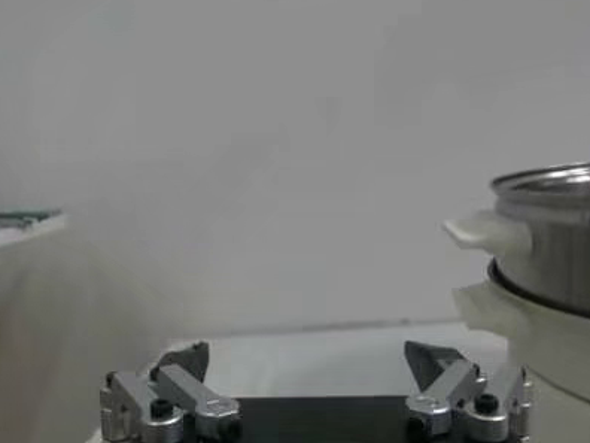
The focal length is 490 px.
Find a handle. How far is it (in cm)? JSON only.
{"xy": [484, 230], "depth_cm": 34.1}
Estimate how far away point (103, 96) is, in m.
0.707
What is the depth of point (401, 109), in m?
0.660
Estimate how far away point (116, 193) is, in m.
0.730
